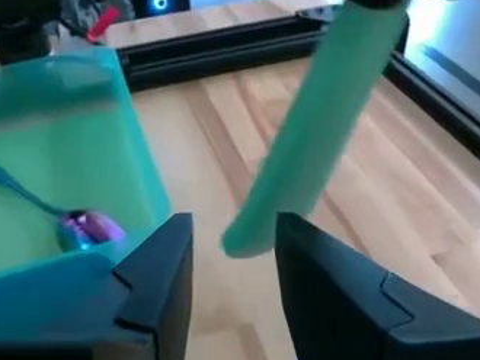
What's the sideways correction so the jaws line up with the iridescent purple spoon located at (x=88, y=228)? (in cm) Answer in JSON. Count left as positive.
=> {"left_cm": 9.1}
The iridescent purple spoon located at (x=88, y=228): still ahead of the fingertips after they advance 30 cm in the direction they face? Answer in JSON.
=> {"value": false}
